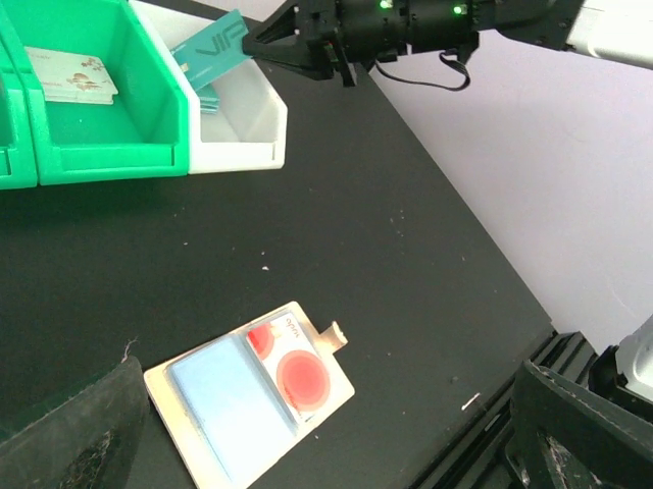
Query: lateral delta fingertips to the white bin near (218, 150)
Result: 112 millimeters to the left.
Query: What move in the plane at right angles to the fingers makes the tool tip face the teal credit card near (211, 53) head-on?
Result: 121 millimeters to the left and 75 millimeters up.
Query: How far does the camera sit from the green bin near (116, 134)?
Result: 381 millimeters.
Query: What is the two-direction offset between the gripper axis and the green bin near (116, 134)?
Result: 208 millimeters to the left and 4 millimeters up.
Query: How far to go forward till I'm level with the white bin near (218, 150)?
Result: 320 millimeters.
